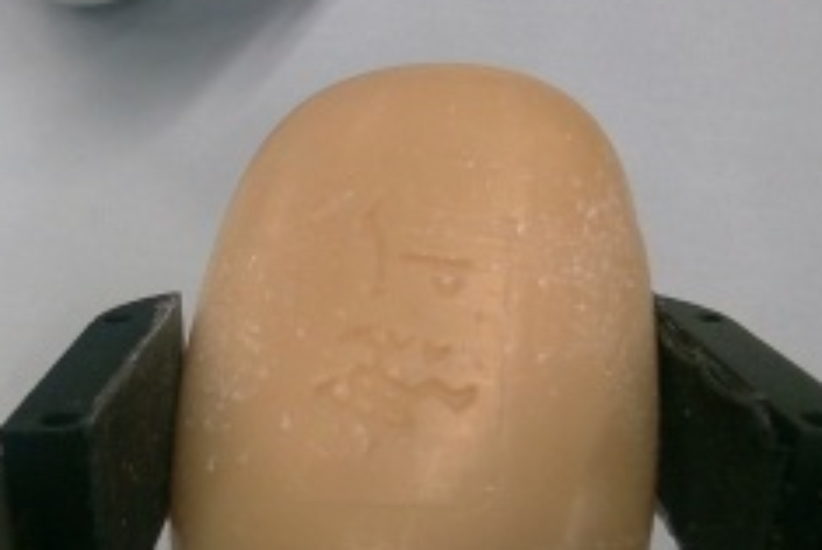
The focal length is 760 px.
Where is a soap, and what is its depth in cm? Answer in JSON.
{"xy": [414, 481], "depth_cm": 7.7}
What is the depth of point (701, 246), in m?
0.200
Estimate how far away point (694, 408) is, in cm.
8.9
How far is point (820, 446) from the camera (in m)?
0.071
